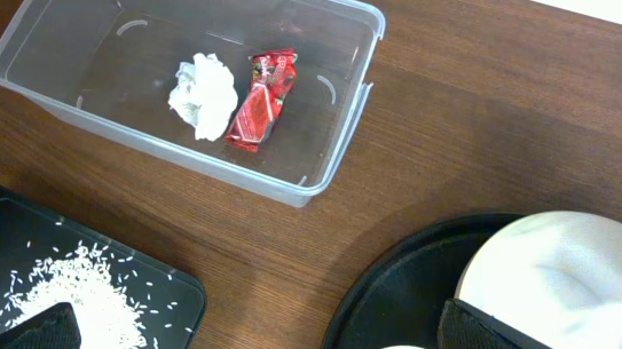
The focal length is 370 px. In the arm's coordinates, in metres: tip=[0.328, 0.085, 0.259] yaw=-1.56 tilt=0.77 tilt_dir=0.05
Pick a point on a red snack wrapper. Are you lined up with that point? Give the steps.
Red snack wrapper: pixel (275, 72)
Going straight down, the gripper lands at: (270, 312)
Offset right in the picture: about 0.005 m
Offset up in the picture: about 0.241 m
Picture right, in the arm's axes = (cos(yaw), sin(yaw)) = (cos(-1.56), sin(-1.56)) = (0.011, -1.000)
Picture up, in the arm's axes = (-sin(yaw), cos(yaw)) = (1.000, 0.011)
Move = offset right * picture right + offset up * picture up = 0.005 * (0.011, -1.000) + 0.241 * (1.000, 0.011) = (0.241, -0.002) m
New position = tip + move = (0.328, 0.085) + (0.241, -0.002) = (0.569, 0.083) m
Length of the move = sqrt(0.241^2 + (-0.002)^2) = 0.241 m
Lined up (within 0.02 m)? 0.241 >= 0.02, so no
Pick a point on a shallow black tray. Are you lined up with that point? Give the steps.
Shallow black tray: pixel (387, 315)
Going straight down, the gripper lands at: (270, 312)
Offset right in the picture: about 0.109 m
Offset up in the picture: about -0.001 m
Picture right, in the arm's axes = (cos(yaw), sin(yaw)) = (cos(-1.56), sin(-1.56)) = (0.011, -1.000)
Picture up, in the arm's axes = (-sin(yaw), cos(yaw)) = (1.000, 0.011)
Move = offset right * picture right + offset up * picture up = 0.109 * (0.011, -1.000) + (-0.001) * (1.000, 0.011) = (0.000, -0.109) m
New position = tip + move = (0.328, 0.085) + (0.000, -0.109) = (0.328, -0.024) m
Length of the move = sqrt(0.000^2 + (-0.109)^2) = 0.109 m
Lined up (within 0.02 m)? 0.109 >= 0.02, so no
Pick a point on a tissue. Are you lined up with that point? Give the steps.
Tissue: pixel (204, 96)
Going straight down, the gripper lands at: (270, 312)
Offset right in the picture: about -0.067 m
Offset up in the picture: about 0.207 m
Picture right, in the arm's axes = (cos(yaw), sin(yaw)) = (cos(-1.56), sin(-1.56)) = (0.011, -1.000)
Picture up, in the arm's axes = (-sin(yaw), cos(yaw)) = (1.000, 0.011)
Move = offset right * picture right + offset up * picture up = -0.067 * (0.011, -1.000) + 0.207 * (1.000, 0.011) = (0.206, 0.069) m
New position = tip + move = (0.328, 0.085) + (0.206, 0.069) = (0.534, 0.154) m
Length of the move = sqrt(0.206^2 + 0.069^2) = 0.217 m
Lined up (within 0.02 m)? 0.217 >= 0.02, so no
